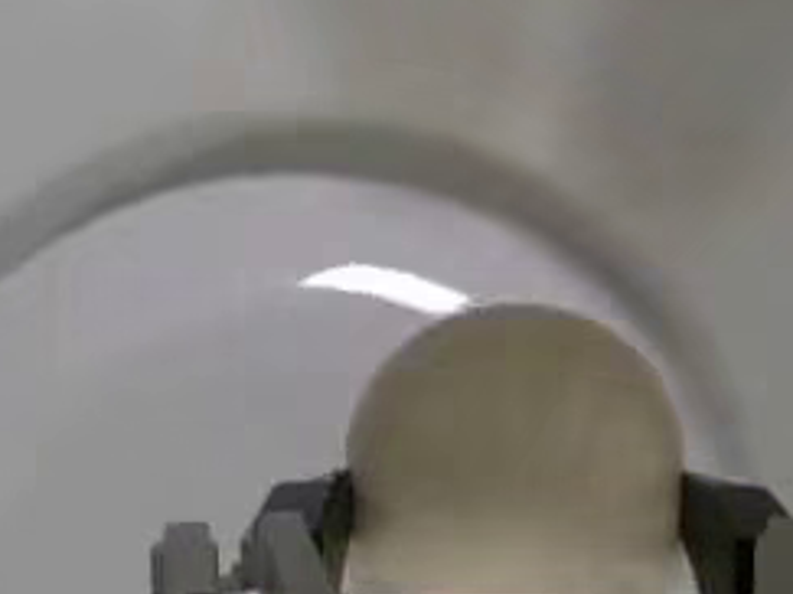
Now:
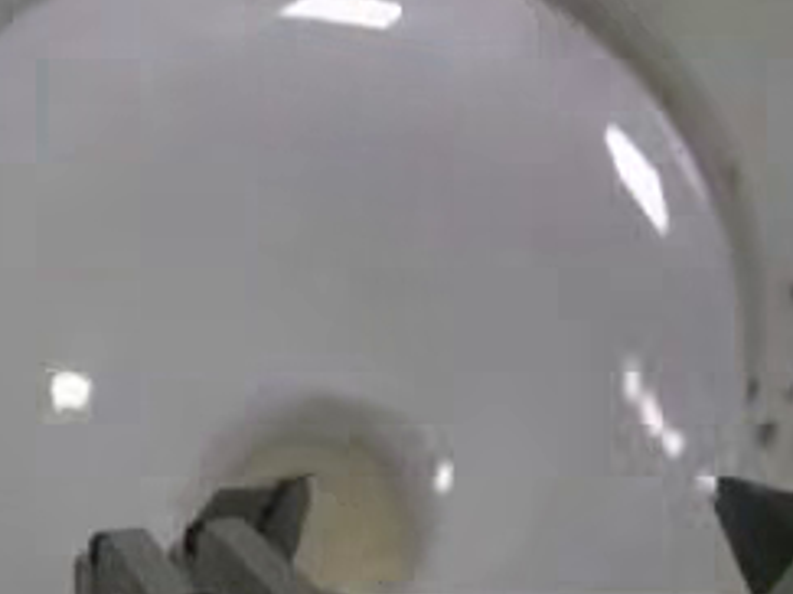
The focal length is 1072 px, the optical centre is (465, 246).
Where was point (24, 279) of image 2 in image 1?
[10, 517]
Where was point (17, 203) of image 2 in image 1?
[6, 440]
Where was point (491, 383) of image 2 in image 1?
out of view
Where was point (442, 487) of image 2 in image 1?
out of view
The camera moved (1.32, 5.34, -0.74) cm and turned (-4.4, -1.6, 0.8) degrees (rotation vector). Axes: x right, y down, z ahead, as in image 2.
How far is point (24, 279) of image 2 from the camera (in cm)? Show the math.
Same point in image 1: (10, 517)
Lens distortion: small
Corrected for the turn = (10, 517) rotated by (4.4, 1.6, -0.8) degrees = (55, 434)
Disparity in y = 434 - 279 = 155 px
Pixels from centre = 434 - 246 = 188 px
Depth = (focal length * move down - pixels from centre * move ahead) / disparity = (1072 * 5.34 - 188 * (-0.74)) / 155 = (5724.48 - (-139.12)) / 155 = 5863.6 / 155 = 37.8 cm
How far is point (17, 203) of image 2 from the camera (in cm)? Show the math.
Same point in image 1: (6, 440)
Lens distortion: small
Corrected for the turn = (6, 440) rotated by (4.4, 1.6, -0.8) degrees = (48, 360)
Disparity in y = 360 - 203 = 157 px
Pixels from centre = 360 - 246 = 114 px
Depth = (focal length * move down - pixels from centre * move ahead) / disparity = (1072 * 5.34 - 114 * (-0.74)) / 157 = (5724.48 - (-84.36)) / 157 = 5808.84 / 157 = 37.0 cm
